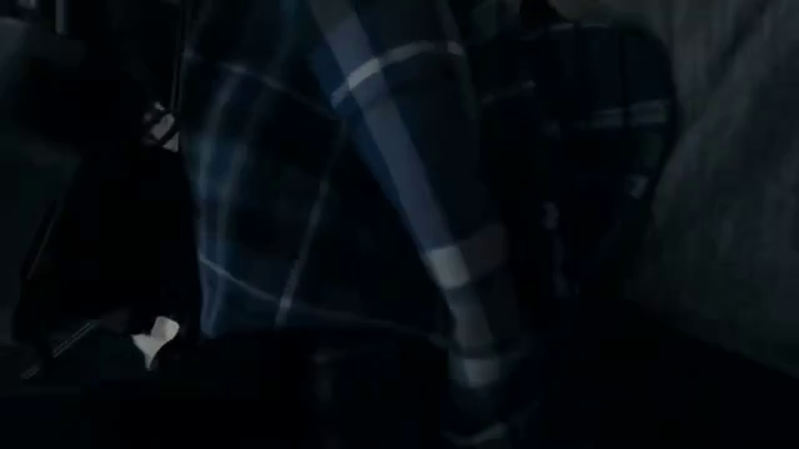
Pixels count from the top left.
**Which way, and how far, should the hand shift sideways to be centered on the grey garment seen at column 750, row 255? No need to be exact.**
0.08 meters to the right

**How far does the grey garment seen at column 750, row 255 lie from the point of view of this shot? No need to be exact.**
~0.11 meters

